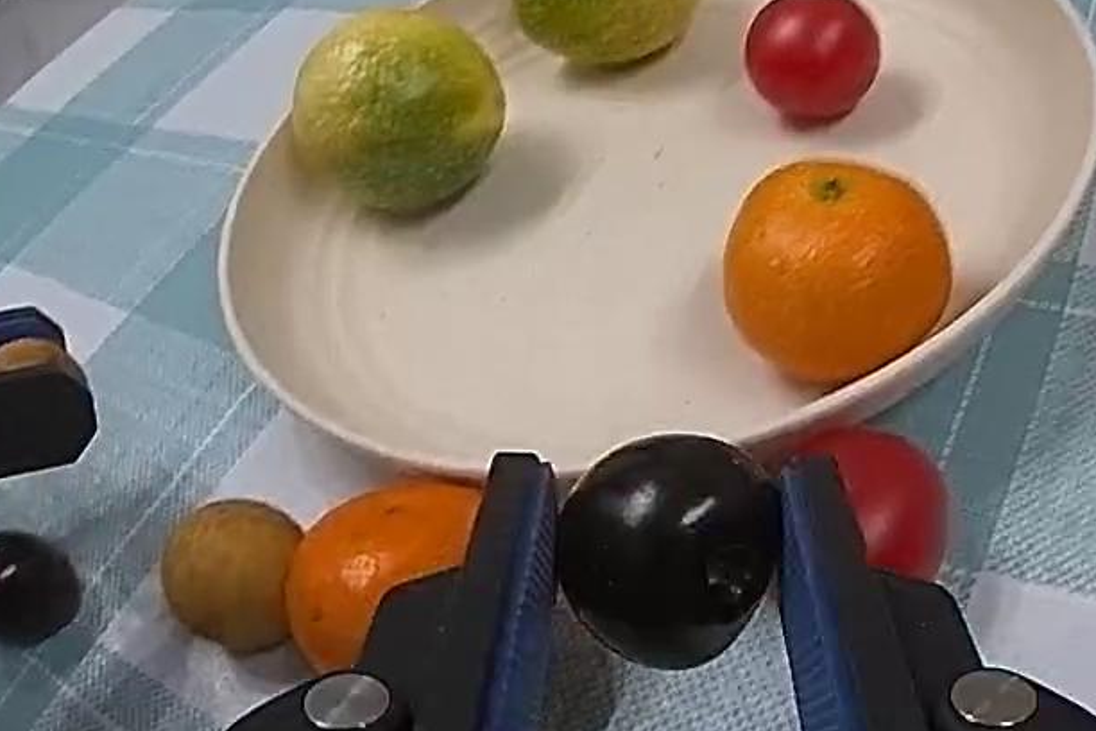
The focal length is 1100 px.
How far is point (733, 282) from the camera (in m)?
0.176
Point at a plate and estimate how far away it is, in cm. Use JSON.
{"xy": [554, 318], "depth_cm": 21.3}
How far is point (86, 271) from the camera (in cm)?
27.3
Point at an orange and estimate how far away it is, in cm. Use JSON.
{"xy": [833, 269], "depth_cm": 16.5}
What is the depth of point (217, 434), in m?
0.213
